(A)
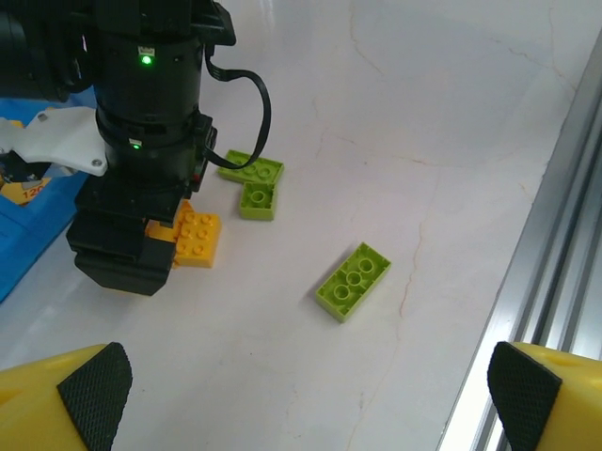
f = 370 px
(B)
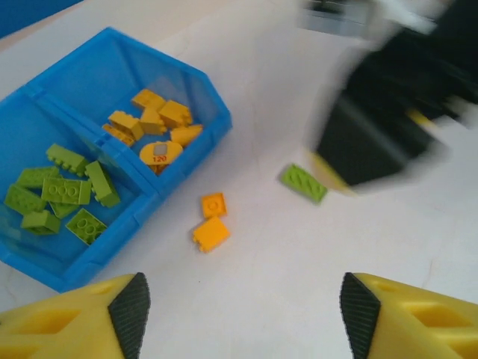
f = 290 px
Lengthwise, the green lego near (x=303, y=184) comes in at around 68mm.
